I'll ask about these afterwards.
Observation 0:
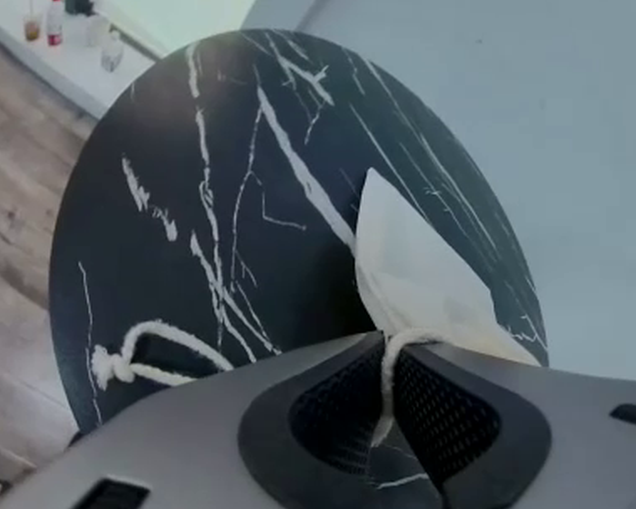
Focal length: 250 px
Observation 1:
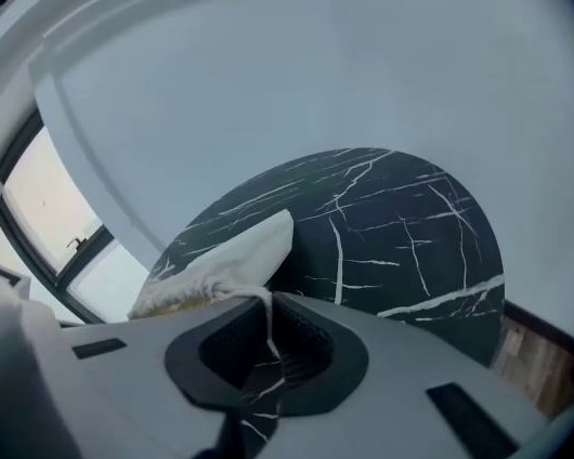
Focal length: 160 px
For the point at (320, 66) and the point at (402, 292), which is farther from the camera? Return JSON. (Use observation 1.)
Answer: {"estimate": "point at (320, 66)"}
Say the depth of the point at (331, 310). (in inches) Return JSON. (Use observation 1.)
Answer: {"estimate_in": 3.3}
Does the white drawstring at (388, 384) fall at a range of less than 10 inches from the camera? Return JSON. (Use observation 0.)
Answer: {"estimate": true}
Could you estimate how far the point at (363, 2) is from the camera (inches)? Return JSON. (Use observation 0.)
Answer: {"estimate_in": 13.7}
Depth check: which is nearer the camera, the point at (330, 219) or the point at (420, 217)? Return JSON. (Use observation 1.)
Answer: {"estimate": "point at (420, 217)"}
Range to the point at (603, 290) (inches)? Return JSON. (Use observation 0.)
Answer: {"estimate_in": 16.1}
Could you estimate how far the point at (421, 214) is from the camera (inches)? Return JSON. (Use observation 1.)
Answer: {"estimate_in": 7.8}
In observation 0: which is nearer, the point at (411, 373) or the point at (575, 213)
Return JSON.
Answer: {"estimate": "point at (411, 373)"}
